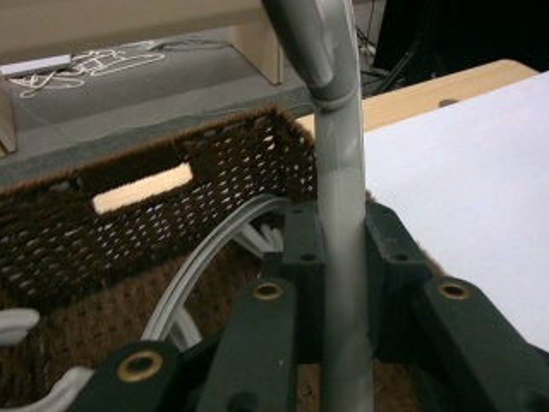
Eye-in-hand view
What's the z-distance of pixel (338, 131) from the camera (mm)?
It's about 99 millimeters away.
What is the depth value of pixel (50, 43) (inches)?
Around 55.4 inches.
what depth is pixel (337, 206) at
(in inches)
3.8 inches from the camera.
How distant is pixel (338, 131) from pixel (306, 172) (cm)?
Roughly 22.8 centimeters in a straight line.
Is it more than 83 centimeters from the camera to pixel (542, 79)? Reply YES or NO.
NO.
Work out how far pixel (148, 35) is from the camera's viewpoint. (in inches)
The depth is 59.8 inches.
